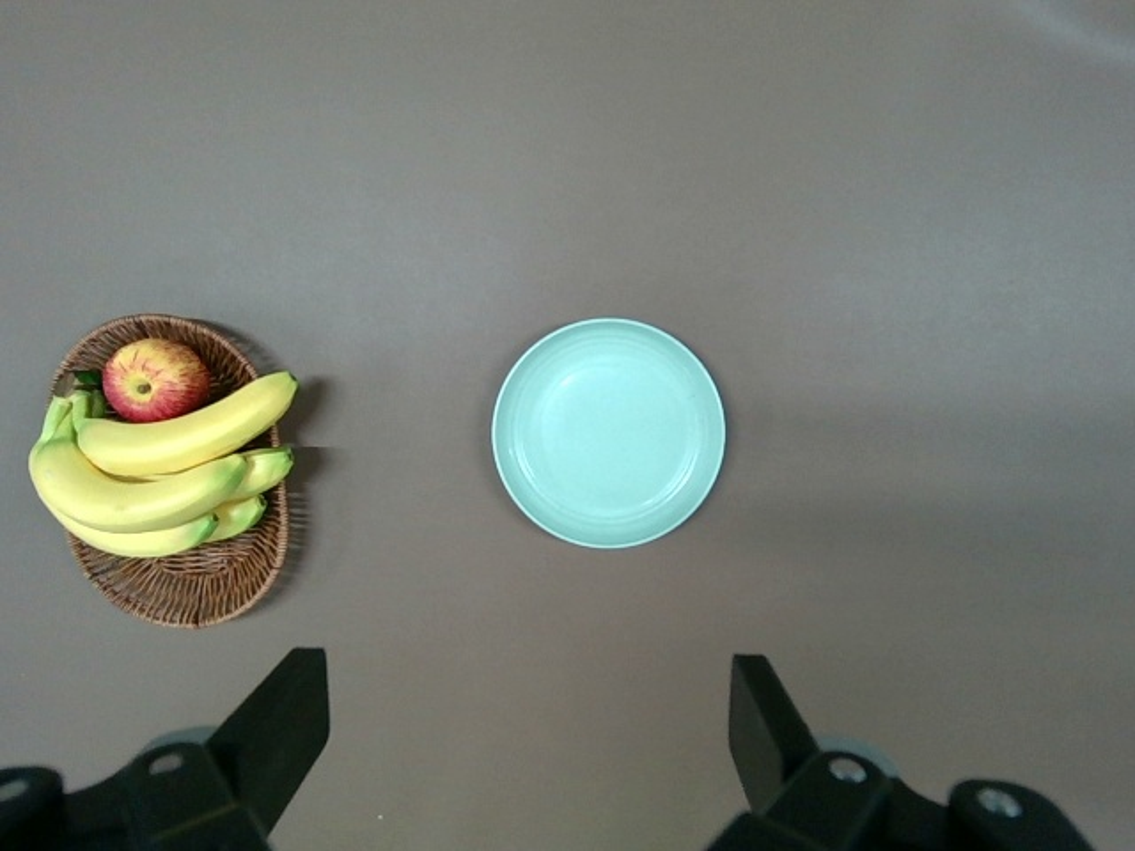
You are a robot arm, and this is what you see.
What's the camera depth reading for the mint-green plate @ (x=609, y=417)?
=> 60.6 centimetres
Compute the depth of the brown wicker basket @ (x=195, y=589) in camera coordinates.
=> 63.2 centimetres
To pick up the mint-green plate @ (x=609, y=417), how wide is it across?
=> 19.9 centimetres
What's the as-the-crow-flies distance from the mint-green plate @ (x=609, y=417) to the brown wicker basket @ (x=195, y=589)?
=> 41.4 centimetres
